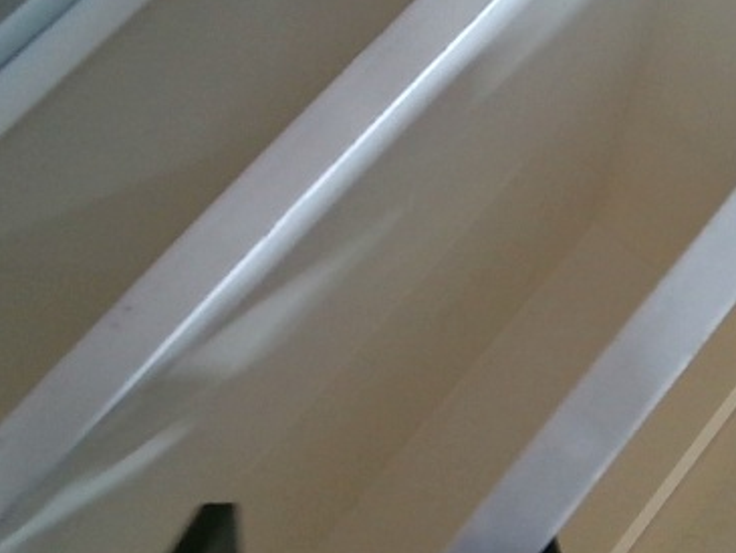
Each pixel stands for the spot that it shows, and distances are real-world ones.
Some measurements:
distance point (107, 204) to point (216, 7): 0.06 metres
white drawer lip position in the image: (680, 317)
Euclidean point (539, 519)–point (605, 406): 0.02 metres
